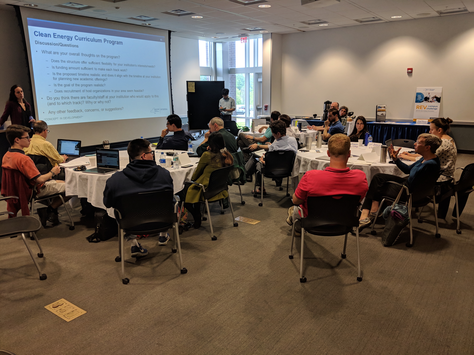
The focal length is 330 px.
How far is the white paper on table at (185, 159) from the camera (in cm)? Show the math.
Edges: (182, 153), (186, 165)
True size: about 15.7 cm
Size in the image = sqrt((186 - 182)^2 + (165 - 153)^2) = 13 px
Distance = focal length * true size / size in the image = 330 * 15.7 / 13 = 398.5 cm
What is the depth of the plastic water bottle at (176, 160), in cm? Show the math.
Edges: (175, 153), (175, 169)
True size: about 19.7 cm
Size in the image = 169 - 153 = 16 px
Distance = focal length * true size / size in the image = 330 * 19.7 / 16 = 406.3 cm
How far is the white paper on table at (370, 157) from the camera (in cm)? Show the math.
Edges: (359, 156), (379, 159)
True size: about 25.8 cm
Size in the image = sqrt((379 - 359)^2 + (159 - 156)^2) = 20 px
Distance = focal length * true size / size in the image = 330 * 25.8 / 20 = 425.7 cm
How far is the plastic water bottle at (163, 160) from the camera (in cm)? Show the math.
Edges: (162, 152), (162, 167)
True size: about 18.5 cm
Size in the image = 167 - 152 = 15 px
Distance = focal length * true size / size in the image = 330 * 18.5 / 15 = 407.0 cm
